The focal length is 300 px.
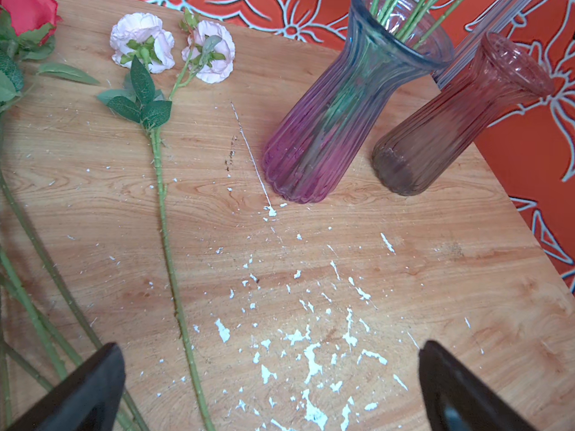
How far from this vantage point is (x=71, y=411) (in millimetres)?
76

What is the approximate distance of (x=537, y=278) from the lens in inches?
21.99

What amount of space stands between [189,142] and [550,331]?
0.595m

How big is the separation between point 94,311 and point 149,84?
0.783 feet

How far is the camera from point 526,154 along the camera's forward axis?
0.691 metres

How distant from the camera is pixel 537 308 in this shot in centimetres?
51.9

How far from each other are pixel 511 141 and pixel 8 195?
0.899m

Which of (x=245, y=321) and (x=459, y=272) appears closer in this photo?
(x=245, y=321)

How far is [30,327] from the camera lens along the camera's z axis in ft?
0.750

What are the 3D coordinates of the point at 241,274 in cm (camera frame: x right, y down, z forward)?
(-5.0, 5.7, 32.3)

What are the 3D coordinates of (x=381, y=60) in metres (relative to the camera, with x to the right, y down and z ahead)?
(0.075, -0.118, 0.239)

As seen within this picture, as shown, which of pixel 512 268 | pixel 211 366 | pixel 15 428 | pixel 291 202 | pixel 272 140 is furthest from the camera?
pixel 512 268

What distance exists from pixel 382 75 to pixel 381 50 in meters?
0.024

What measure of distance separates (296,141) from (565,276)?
655mm

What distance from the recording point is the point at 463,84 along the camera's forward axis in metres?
0.390

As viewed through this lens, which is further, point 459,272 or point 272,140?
point 459,272

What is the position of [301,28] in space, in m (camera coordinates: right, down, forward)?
(0.028, -0.359, 0.591)

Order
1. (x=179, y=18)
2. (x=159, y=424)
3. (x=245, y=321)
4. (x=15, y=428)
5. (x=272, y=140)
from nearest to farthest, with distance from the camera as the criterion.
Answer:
(x=15, y=428)
(x=159, y=424)
(x=245, y=321)
(x=272, y=140)
(x=179, y=18)

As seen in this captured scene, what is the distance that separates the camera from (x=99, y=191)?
0.294 m

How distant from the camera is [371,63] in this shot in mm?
247

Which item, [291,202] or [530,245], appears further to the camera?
[530,245]

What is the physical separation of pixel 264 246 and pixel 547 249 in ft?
2.140

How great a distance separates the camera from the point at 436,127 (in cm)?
42.9
